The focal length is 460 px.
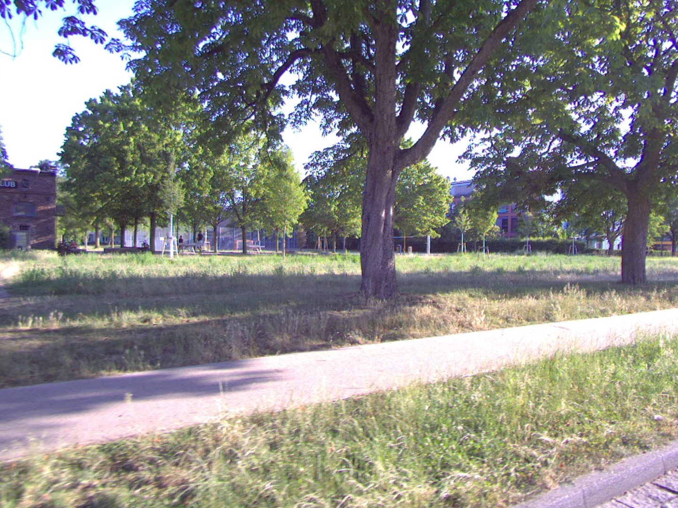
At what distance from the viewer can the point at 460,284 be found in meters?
12.5

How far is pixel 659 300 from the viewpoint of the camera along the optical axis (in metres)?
11.7

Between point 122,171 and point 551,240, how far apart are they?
183 ft

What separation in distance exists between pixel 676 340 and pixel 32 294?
11065 mm

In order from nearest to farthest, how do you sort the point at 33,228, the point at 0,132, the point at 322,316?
1. the point at 322,316
2. the point at 0,132
3. the point at 33,228

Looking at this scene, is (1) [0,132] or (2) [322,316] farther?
(1) [0,132]

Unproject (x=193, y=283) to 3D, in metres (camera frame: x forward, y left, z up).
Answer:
(10.48, 3.36, -0.66)

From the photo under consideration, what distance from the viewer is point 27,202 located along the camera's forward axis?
3731 cm

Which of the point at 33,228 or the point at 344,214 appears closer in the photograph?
the point at 33,228

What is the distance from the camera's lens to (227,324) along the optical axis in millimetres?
6329

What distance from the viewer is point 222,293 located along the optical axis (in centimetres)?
952

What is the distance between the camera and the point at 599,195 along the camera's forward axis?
59.0 feet

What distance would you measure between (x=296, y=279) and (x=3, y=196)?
3528 cm

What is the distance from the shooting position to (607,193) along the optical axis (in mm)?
15789

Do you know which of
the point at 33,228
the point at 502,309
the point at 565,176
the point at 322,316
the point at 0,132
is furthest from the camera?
the point at 33,228

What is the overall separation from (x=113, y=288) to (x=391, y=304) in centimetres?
614

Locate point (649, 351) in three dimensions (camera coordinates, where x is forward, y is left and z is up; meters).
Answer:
(6.24, -4.05, -1.23)

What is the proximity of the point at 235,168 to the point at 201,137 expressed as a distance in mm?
18520

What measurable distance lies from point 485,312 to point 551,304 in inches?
70.3

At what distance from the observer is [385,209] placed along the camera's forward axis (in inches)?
366

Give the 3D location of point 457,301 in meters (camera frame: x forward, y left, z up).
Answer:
(9.28, -2.34, -0.91)

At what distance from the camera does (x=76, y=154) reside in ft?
87.1

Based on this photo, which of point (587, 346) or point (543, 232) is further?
point (543, 232)
